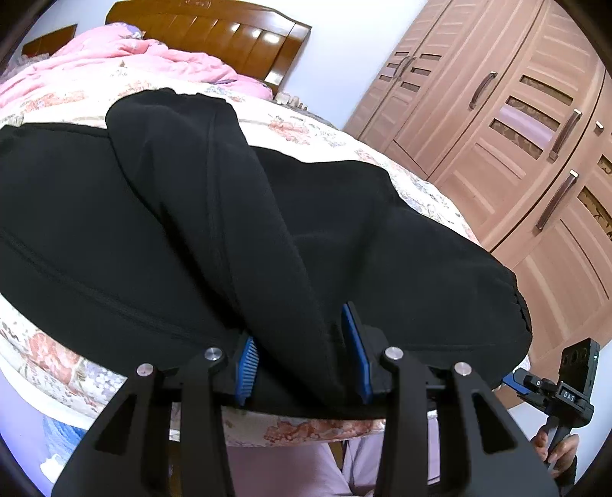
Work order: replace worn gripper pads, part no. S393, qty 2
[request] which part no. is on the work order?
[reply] S393
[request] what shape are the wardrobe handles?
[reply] They're long, slim, slightly curved bars.
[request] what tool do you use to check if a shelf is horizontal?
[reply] a spirit level
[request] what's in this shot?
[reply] A bedroom seen from a gripper camera, with a black cloth lying on a bed, wardrobes on the right, and a hand holding another gripper at the right edge.
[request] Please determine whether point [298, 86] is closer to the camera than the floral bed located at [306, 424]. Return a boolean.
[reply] False
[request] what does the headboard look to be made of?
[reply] It looks like polished wood.
